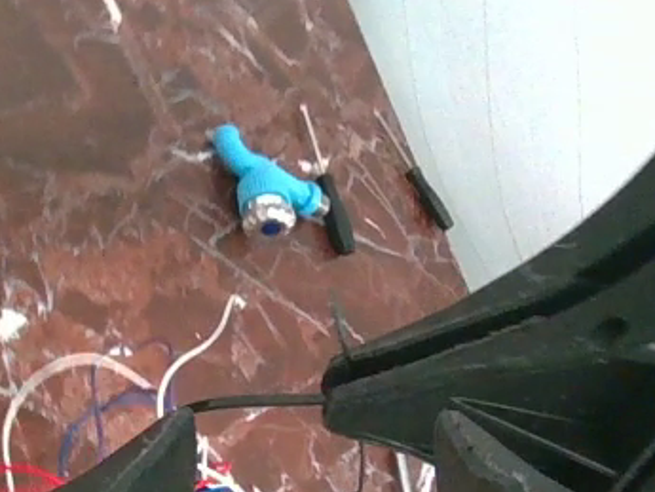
camera distance the spot at (278, 200) minus the spot at (73, 441) (centimeters):
16.2
the spot at (574, 304) vs the spot at (450, 114) nearer camera:
spot at (574, 304)
3D dist the spot at (450, 114) to the spot at (73, 441) (centimeters):
61.3
the spot at (629, 126) camera distance (centimeters):
75.4
more remote of the spot at (602, 285) and the spot at (156, 209):
spot at (156, 209)
